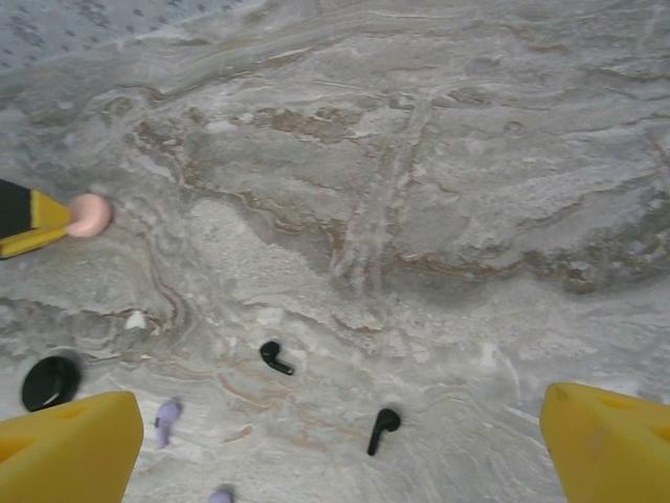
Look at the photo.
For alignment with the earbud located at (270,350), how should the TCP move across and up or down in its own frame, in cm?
5.2 centimeters left; 13.4 centimeters down.
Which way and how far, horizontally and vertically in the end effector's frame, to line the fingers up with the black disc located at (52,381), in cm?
24.5 centimeters left; 17.8 centimeters down.
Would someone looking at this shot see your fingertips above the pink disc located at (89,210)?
No.
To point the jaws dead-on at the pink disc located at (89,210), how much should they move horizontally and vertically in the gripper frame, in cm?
25.6 centimeters left; 6.8 centimeters down.
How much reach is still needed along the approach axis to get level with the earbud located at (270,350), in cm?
18.7 centimeters.
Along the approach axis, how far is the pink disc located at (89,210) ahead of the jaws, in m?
0.330 meters.
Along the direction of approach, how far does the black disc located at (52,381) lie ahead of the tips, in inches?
7.8 inches.
